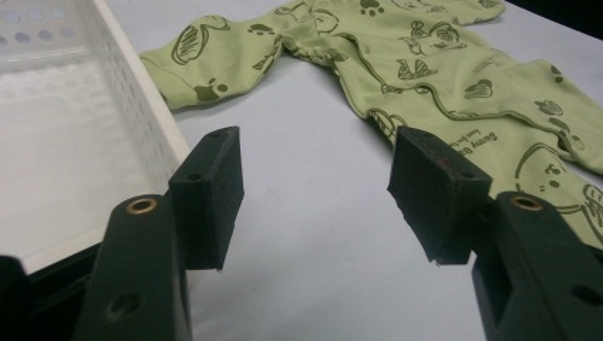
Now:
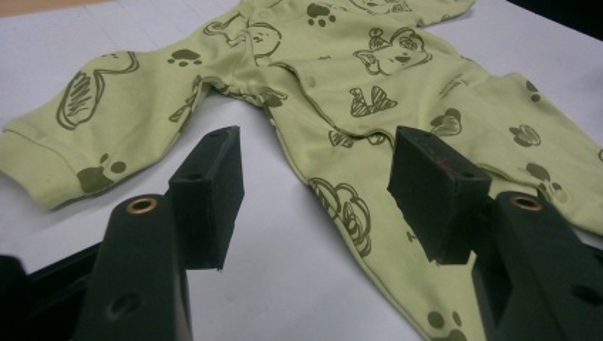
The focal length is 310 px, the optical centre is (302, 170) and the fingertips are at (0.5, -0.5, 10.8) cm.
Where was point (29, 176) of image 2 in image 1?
[162, 84]
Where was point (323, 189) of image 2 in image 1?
[381, 116]
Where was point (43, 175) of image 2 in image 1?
[170, 86]
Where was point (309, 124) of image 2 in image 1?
[366, 77]
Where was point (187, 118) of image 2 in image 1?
[269, 65]
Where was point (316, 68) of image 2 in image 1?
[370, 40]
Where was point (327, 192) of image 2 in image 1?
[384, 118]
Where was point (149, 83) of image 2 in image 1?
[237, 42]
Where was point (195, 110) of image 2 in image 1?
[274, 61]
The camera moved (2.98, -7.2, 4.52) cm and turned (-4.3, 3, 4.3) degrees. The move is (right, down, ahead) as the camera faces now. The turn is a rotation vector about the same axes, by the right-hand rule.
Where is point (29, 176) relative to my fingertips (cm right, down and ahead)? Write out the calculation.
Match in image 1: (162, 84)
Lens distortion: small
Without the rotation = (162, 84) rotated by (4.3, -3, -4.3) degrees = (131, 68)
Shift in y = 68 - 176 = -108 px
Pixels from centre = 68 - 170 = -102 px
Depth = (focal length * move down - pixels from centre * move ahead) / shift = (310 * (-7.2) - (-102) * 4.52) / (-108) = (-2232 - (-461.04)) / (-108) = -1770.96 / (-108) = 16.4 cm
Right of the camera ≈ -14.6 cm
Down from the camera ≈ 0.3 cm
Offset = (right, down, depth) - fingertips = (-14.6, 0.3, 16.4) - (0.5, -0.5, 10.8) = (-15.1, 0.8, 5.6) cm
Would the fingertips close on that exact spot? no
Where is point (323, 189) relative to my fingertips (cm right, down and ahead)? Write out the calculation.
Match in image 1: (381, 116)
Lens distortion: small
Without the rotation = (381, 116) rotated by (4.3, -3, -4.3) degrees = (360, 87)
Shift in y = 87 - 189 = -102 px
Pixels from centre = 87 - 170 = -83 px
Depth = (focal length * move down - pixels from centre * move ahead) / shift = (310 * (-7.2) - (-83) * 4.52) / (-102) = (-2232 - (-375.16)) / (-102) = -1856.84 / (-102) = 18.2 cm
Right of the camera = (x - centre x) * depth / focal length = (323 - 302) * 18.2 / 310 = 1.2 cm
Down from the camera = (y - centre y) * depth / focal length = (189 - 170) * 18.2 / 310 = 1.1 cm
Offset = (right, down, depth) - fingertips = (1.2, 1.1, 18.2) - (0.5, -0.5, 10.8) = (0.7, 1.6, 7.4) cm
Would the fingertips close on that exact spot? no
